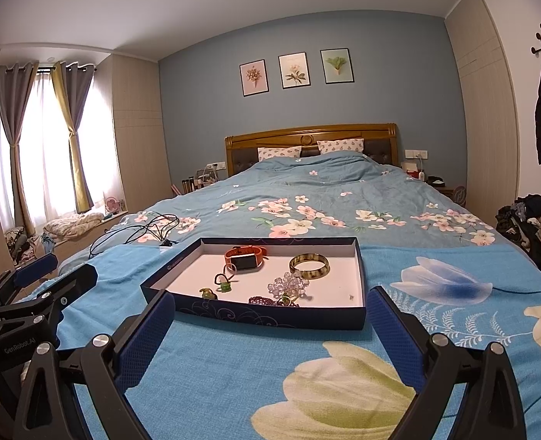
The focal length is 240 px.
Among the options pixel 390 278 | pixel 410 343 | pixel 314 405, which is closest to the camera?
pixel 410 343

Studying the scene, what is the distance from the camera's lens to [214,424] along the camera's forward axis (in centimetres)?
13.3

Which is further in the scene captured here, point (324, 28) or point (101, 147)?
point (101, 147)

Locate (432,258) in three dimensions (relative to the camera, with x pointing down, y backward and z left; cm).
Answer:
(6.2, -32.8, -27.3)

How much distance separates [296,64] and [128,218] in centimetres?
215.1

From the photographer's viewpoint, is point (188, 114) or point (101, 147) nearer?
point (101, 147)

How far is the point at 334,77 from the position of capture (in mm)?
2031

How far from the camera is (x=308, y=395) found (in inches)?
6.18

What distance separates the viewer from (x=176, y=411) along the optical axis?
142 millimetres

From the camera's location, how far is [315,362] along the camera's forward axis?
19.2cm

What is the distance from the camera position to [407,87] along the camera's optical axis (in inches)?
71.95

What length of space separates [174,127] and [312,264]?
2.983m

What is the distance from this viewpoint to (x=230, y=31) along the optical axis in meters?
2.123

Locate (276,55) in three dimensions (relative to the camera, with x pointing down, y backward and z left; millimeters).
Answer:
(-1771, -2112, -64)

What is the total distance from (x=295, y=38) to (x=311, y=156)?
1.359 meters

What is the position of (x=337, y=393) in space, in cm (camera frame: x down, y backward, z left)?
(14.4, -15.3, -5.6)

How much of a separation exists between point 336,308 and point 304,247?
18.9 centimetres

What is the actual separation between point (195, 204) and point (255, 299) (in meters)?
1.083

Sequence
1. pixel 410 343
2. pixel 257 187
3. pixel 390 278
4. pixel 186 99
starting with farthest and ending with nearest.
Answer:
pixel 186 99, pixel 257 187, pixel 390 278, pixel 410 343

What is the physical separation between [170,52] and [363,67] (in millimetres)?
2377

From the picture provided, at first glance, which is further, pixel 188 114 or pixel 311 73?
pixel 188 114

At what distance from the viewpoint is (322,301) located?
281mm

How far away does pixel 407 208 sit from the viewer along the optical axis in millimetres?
884
